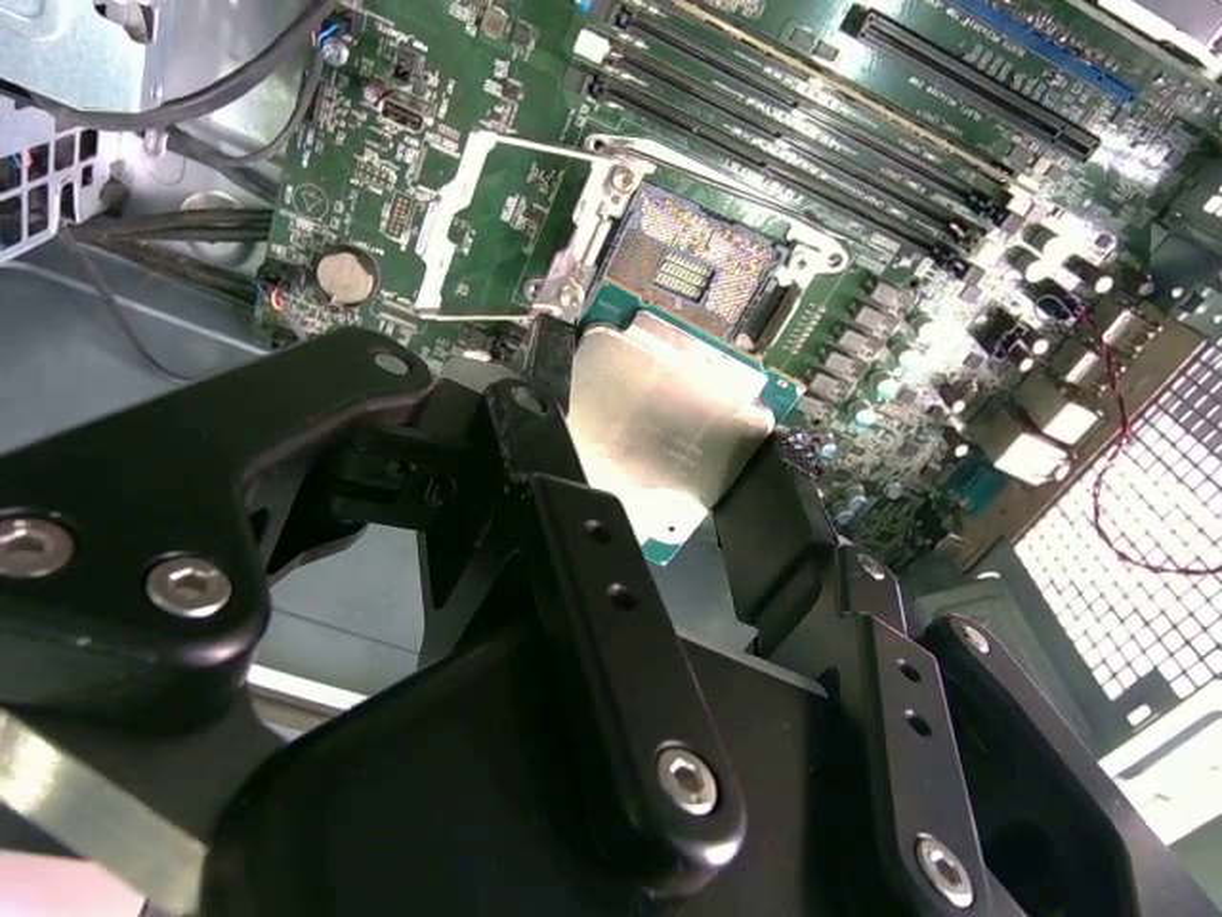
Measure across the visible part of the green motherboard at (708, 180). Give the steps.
Real size ≈ 29.1 cm
Opposite edges: (347, 48), (1138, 338)
Size in pixels = √((1138 − 347)² + (338 − 48)²) = 842 px
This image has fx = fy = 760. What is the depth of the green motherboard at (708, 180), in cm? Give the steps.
Depth = focal length × real size ÷ size in pixels = 760 × 29.1 ÷ 842 = 26.3 cm
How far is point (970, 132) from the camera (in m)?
0.246
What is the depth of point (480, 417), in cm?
11.2
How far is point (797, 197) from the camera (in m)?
0.260
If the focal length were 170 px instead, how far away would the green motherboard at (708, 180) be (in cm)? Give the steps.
Depth = focal length × real size ÷ size in pixels = 170 × 29.1 ÷ 842 = 5.9 cm
